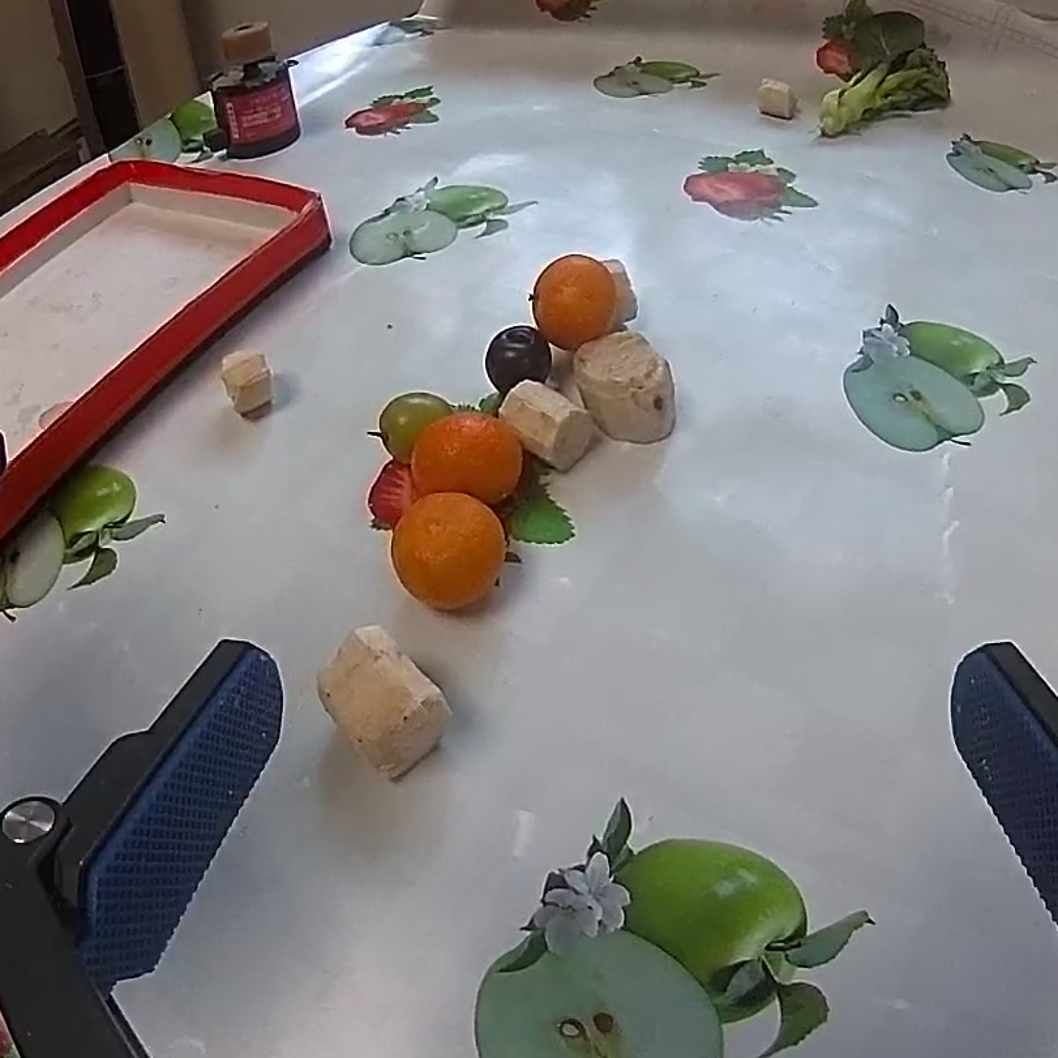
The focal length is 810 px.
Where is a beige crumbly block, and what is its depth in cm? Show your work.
Location: (626, 385)
Opposite edges: (605, 335), (649, 441)
Size in pixels = sqrt((649 - 605)^2 + (441 - 335)^2) = 115 px
Actual size: about 4.2 cm
Depth = focal length * actual size / size in pixels = 810 * 4.2 / 115 = 29.6 cm
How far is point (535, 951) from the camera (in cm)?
16.6
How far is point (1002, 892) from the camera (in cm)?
17.0
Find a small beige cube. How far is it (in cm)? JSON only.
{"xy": [249, 385], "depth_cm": 29.5}
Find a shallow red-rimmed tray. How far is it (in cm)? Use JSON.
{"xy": [241, 232], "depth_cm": 41.3}
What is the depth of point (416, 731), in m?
0.19
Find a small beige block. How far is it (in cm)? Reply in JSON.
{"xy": [380, 698], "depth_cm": 19.1}
